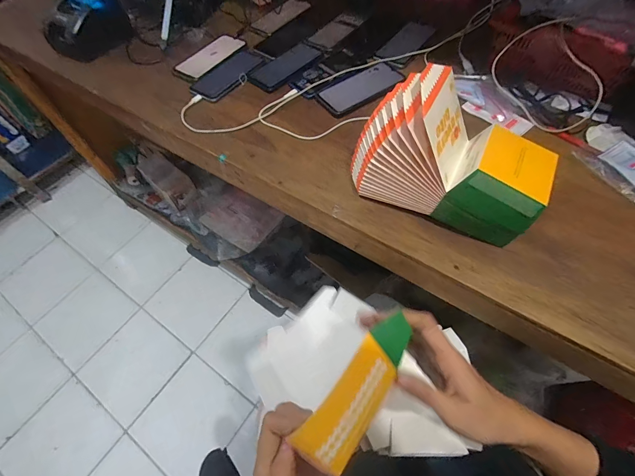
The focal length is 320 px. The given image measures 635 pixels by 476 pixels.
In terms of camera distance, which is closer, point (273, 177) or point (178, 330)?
point (273, 177)

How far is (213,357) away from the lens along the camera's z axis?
3.827ft

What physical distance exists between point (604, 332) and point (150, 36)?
1.013 metres

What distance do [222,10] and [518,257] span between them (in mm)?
860

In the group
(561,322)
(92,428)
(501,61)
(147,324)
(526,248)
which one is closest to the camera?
(561,322)

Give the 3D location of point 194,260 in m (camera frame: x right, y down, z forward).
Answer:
(-0.540, 0.099, 1.391)

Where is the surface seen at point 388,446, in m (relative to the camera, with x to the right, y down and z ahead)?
(0.099, 0.290, 0.440)

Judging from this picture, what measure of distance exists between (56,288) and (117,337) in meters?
0.427

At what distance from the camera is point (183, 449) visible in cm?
102.9

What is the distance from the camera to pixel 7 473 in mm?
999

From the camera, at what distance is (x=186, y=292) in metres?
1.311

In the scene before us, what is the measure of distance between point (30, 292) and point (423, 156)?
68.05 inches

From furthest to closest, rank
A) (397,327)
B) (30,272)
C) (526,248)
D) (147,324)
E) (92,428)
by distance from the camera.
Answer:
(30,272)
(147,324)
(92,428)
(526,248)
(397,327)

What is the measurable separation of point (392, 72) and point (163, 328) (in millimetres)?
1168

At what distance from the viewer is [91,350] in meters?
1.196

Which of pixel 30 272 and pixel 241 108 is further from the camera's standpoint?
pixel 30 272

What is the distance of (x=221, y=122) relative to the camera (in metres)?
0.594

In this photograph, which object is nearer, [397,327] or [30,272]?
[397,327]

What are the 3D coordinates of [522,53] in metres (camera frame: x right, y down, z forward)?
(0.366, -0.329, 0.566)

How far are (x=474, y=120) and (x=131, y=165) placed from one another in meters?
1.333

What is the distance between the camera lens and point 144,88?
0.642 metres

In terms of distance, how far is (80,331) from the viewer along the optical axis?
1223mm

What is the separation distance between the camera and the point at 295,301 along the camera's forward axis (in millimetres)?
1176
